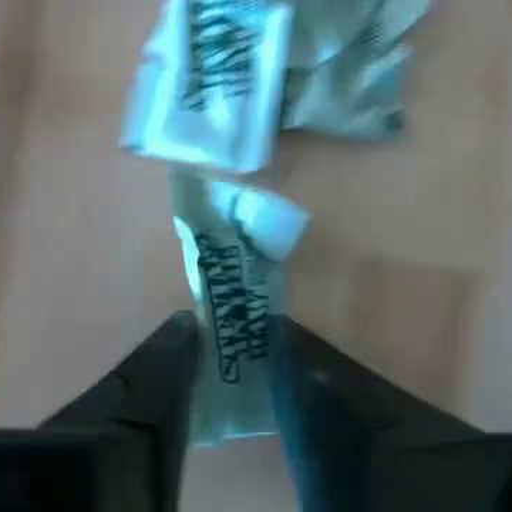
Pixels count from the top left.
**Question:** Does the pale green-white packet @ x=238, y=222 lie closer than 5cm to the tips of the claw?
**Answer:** Yes

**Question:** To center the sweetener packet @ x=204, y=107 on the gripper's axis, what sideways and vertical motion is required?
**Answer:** 0.8cm to the left and 5.2cm up

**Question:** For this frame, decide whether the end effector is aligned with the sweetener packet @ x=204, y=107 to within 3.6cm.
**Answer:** No

